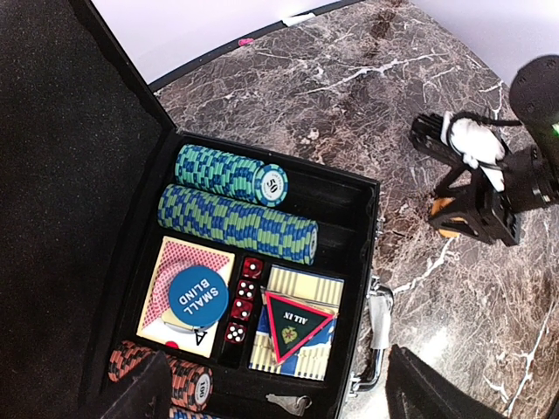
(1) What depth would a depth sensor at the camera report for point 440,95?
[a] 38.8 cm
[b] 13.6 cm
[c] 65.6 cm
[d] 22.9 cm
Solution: a
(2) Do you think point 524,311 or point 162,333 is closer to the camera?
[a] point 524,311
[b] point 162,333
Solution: b
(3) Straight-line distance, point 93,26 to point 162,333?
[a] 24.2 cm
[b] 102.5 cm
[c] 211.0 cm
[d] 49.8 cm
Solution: a
